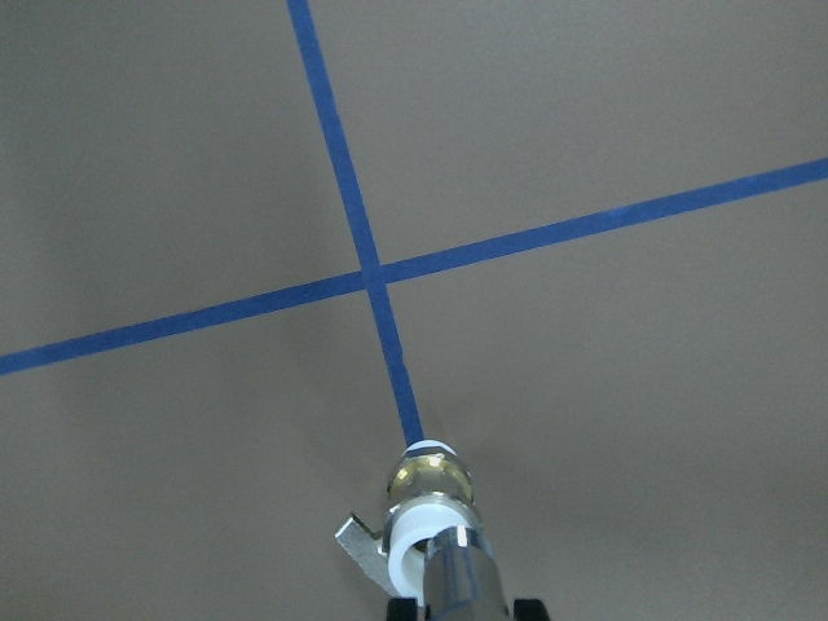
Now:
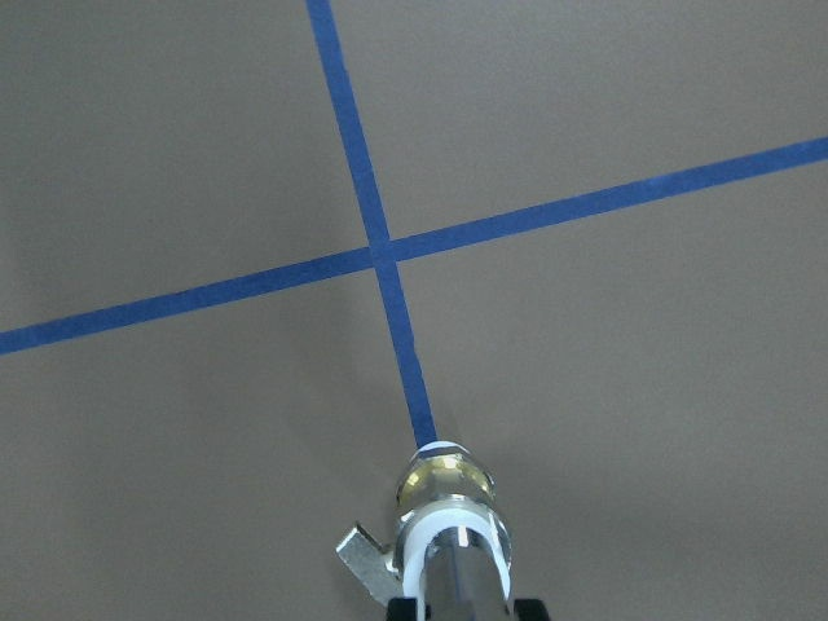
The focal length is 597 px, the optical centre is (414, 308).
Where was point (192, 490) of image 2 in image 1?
[207, 486]
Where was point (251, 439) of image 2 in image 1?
[259, 440]
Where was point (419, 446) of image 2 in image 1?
[408, 445]
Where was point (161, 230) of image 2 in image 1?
[177, 257]
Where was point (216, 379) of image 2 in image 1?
[228, 388]
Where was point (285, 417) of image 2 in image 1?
[289, 421]
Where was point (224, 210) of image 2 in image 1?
[233, 239]
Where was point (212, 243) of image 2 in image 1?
[223, 268]
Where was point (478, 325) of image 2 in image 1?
[458, 338]
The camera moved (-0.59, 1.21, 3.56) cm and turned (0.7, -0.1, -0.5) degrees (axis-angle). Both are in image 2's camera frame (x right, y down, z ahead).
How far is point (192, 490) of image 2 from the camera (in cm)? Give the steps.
Match in image 1: (207, 486)
Lens distortion: small
Without the rotation = (207, 486) rotated by (-0.7, 0.1, 0.5) degrees = (206, 492)
Disparity in x = 206 - 192 = 14 px
Pixels from centre = 206 - 414 = -208 px
Depth = (focal length × move right - pixels from centre × move ahead) / disparity = (597 × (-0.59) - (-208) × 3.56) / 14 = (-352.23 - (-740.48)) / 14 = 388.25 / 14 = 27.7 cm
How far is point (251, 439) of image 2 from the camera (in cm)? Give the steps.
Match in image 1: (259, 440)
Lens distortion: small
Without the rotation = (259, 440) rotated by (-0.7, 0.1, 0.5) degrees = (259, 446)
Disparity in x = 259 - 251 = 8 px, too small to triangulate
Estimated depth ≈ 27.9 cm
